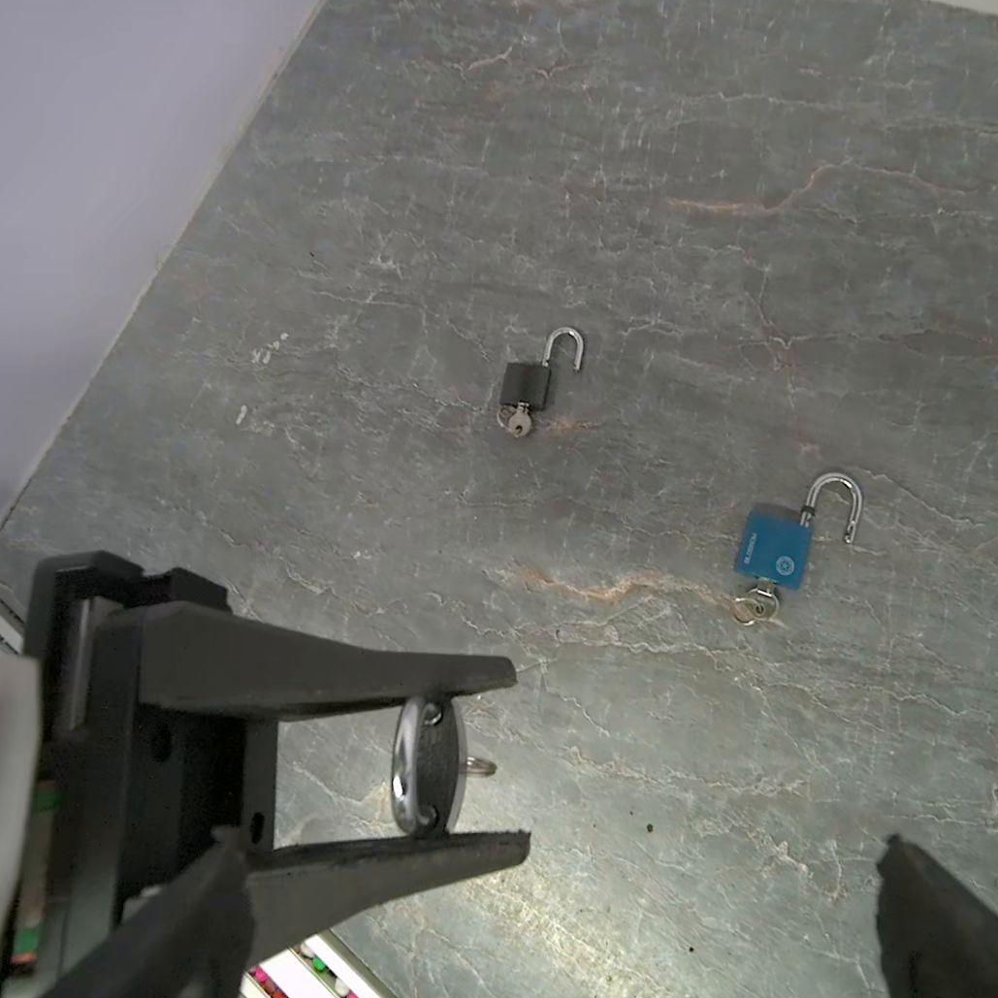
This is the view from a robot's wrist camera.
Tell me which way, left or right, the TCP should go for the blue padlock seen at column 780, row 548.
Right.
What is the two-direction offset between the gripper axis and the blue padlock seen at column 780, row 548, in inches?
Right by 5.2 inches, down by 4.1 inches.
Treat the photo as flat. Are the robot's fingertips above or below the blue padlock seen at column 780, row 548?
Below.
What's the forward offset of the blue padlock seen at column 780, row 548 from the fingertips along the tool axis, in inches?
Roughly 10.6 inches.
